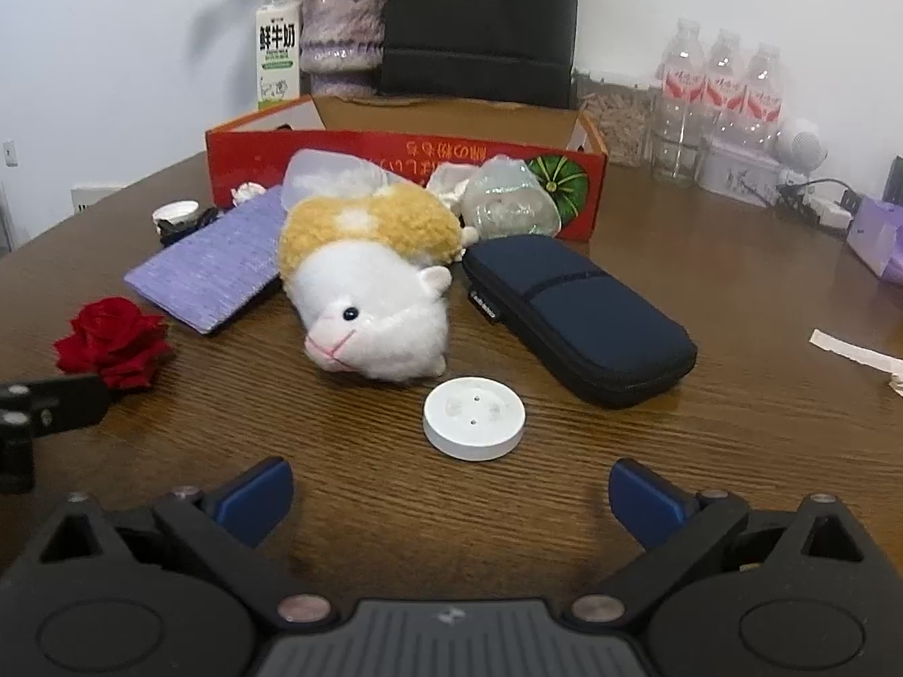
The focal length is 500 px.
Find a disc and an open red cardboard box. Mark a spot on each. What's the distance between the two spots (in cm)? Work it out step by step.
Disc: pixel (474, 417), depth ≈ 19.7 cm
Open red cardboard box: pixel (409, 161), depth ≈ 33.3 cm
Gap in the image plane ≈ 16.2 cm
Depth gap = 33.3 - 19.7 = 13.6 cm
Distance = √(gap in the image plane² + depth gap²) = √(16.2² + 13.6²) = 21.2 cm
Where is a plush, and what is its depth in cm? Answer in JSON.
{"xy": [372, 288], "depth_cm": 20.6}
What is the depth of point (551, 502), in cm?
17.4
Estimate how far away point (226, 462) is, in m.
0.179
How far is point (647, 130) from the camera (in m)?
0.572
